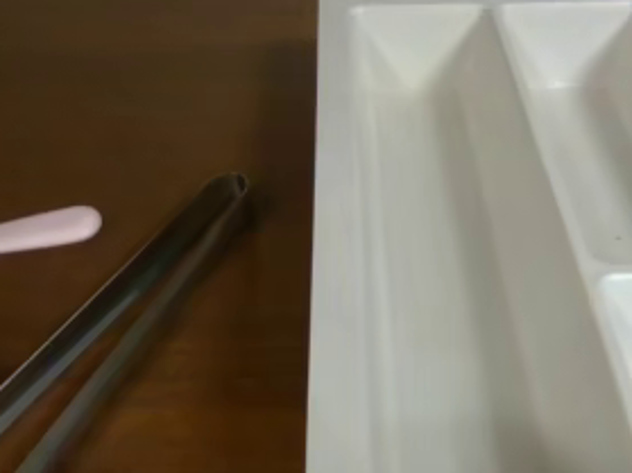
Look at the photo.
Compare the depth of pixel x=180, y=467 and pixel x=60, y=48; which is closer to the camera?
=> pixel x=180, y=467
Pixel x=243, y=360 — depth? I need it in metres.
=> 0.285 metres
Of pixel x=329, y=295 and pixel x=121, y=96, is the latter farther from the camera? Answer yes or no.
=> yes
how far is pixel x=481, y=354 from pixel x=243, y=360 in real life
I need it in metres.
=> 0.093 metres
How far is pixel x=481, y=354 from me, looking through this camera? I need it in metres.
=> 0.283 metres
